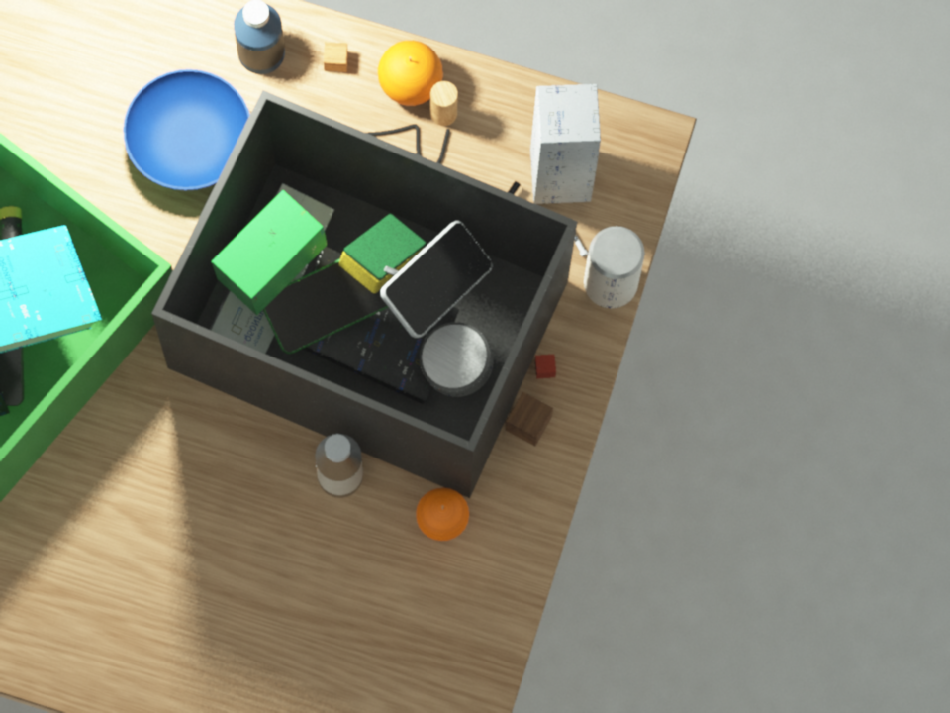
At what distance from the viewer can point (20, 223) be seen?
141.45 inches

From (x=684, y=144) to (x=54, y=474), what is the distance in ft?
2.87

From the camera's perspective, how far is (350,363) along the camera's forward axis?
348.9 cm

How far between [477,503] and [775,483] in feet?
3.10

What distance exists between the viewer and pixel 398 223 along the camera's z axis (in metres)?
3.47

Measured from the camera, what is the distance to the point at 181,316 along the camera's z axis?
3.48 meters

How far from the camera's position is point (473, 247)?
3.46 m

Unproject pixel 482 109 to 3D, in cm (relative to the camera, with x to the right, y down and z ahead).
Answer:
(0.9, -30.8, 367.0)

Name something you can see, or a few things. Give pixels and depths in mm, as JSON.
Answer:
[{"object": "box", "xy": [565, 143], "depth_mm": 3438}, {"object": "bowl", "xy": [184, 128], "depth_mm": 3651}]

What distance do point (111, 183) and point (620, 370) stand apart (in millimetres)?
1049

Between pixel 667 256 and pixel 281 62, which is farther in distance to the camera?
pixel 667 256

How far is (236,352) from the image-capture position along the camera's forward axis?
11.005ft

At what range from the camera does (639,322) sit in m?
4.43

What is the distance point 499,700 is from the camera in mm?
3456

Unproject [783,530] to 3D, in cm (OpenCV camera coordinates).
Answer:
(45.5, 25.6, 434.1)

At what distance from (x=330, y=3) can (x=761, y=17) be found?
26.41 inches

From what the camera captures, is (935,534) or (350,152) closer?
(350,152)
